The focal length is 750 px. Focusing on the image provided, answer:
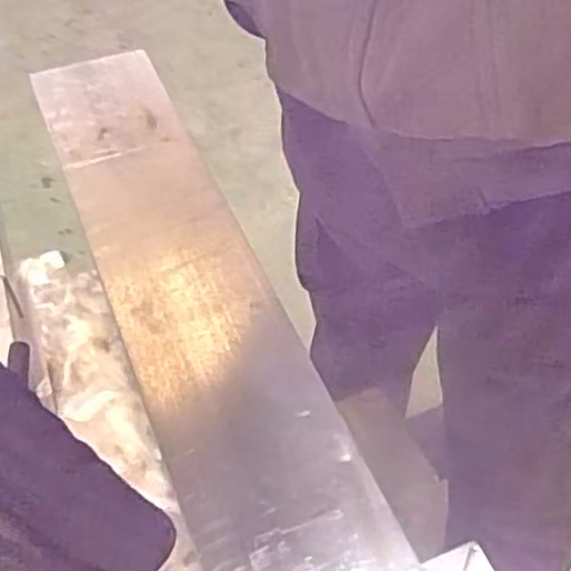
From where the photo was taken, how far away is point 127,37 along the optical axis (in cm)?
211.3

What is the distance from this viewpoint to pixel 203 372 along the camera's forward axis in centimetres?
44.5

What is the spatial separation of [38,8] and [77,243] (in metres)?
1.21

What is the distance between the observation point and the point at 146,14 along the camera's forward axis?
2138mm

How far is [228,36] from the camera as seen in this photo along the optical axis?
2040 mm

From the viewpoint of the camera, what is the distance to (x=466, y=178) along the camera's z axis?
26.87 inches

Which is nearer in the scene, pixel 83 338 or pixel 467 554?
pixel 467 554

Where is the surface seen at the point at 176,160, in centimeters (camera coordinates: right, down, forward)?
(-8.2, -9.3, 57.0)

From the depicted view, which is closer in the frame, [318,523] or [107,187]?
[318,523]

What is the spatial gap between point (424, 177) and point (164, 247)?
0.964 feet

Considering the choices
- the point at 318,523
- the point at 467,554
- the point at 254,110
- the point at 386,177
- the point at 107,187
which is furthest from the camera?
the point at 254,110

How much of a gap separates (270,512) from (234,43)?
1804mm

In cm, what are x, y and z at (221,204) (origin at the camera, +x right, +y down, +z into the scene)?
(-4.5, -5.7, 53.7)

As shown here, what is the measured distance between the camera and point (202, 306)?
1.555ft

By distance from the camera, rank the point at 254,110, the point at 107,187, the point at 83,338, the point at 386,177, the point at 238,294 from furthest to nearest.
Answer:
the point at 254,110, the point at 386,177, the point at 83,338, the point at 107,187, the point at 238,294

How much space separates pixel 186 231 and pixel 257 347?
109mm

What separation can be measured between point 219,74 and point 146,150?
1.51 metres

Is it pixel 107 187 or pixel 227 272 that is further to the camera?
pixel 107 187

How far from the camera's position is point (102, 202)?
542 millimetres

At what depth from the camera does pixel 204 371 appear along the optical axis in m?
0.45

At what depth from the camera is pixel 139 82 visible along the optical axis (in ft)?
2.04

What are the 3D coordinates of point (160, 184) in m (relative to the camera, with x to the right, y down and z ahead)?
(-0.090, -0.073, 0.551)

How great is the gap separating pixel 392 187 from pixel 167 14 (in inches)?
63.47
